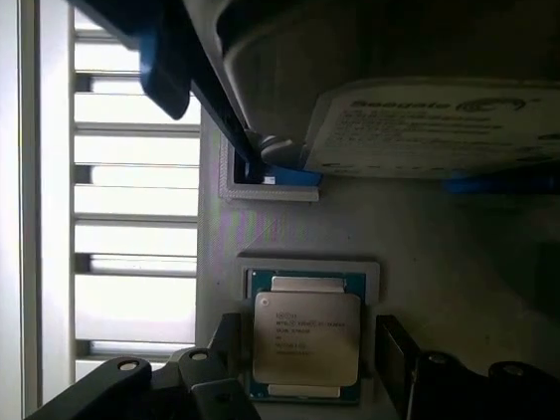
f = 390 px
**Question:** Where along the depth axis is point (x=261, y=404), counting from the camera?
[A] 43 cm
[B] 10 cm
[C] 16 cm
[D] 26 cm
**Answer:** C

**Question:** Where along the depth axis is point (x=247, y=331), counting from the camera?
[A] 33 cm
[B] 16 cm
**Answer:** B

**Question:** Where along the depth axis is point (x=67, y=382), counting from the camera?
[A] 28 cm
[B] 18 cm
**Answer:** B

